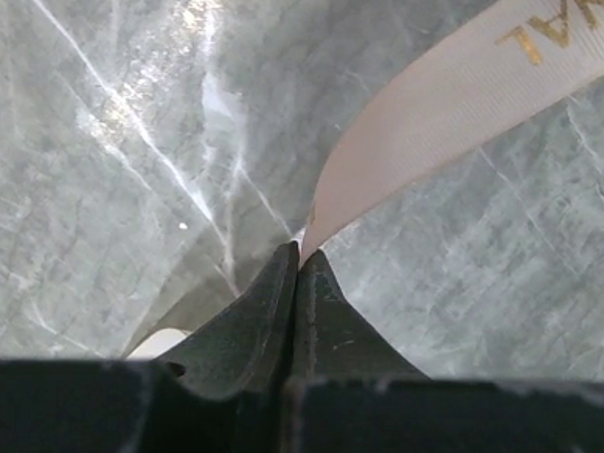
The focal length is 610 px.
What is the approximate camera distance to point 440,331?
0.761 ft

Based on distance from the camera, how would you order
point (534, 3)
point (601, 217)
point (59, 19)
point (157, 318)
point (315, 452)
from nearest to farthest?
point (315, 452), point (534, 3), point (59, 19), point (601, 217), point (157, 318)

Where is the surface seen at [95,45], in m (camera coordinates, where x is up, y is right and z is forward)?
(0.057, -0.065, 0.191)

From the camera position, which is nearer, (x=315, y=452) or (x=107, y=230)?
(x=315, y=452)

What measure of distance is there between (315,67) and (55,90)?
8.5 centimetres

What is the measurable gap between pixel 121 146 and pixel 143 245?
0.04 m

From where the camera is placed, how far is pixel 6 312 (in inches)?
9.22

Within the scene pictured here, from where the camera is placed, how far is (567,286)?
222mm

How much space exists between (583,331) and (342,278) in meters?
0.10

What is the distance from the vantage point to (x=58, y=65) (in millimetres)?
194

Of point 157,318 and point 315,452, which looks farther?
point 157,318

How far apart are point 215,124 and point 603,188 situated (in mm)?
134

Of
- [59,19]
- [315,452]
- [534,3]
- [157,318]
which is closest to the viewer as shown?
[315,452]

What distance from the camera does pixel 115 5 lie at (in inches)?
7.29

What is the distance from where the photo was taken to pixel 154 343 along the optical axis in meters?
0.23

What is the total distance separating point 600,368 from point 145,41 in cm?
20.8

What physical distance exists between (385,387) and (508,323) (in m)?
0.21

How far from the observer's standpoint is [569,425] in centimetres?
3.2

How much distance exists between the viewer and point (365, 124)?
0.14 metres

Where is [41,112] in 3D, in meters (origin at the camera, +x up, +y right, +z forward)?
(0.038, -0.086, 0.200)

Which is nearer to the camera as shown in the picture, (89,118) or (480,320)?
(89,118)

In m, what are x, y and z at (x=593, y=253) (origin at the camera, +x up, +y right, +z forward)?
(-0.010, 0.106, 0.216)

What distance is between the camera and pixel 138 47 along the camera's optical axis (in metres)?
0.19
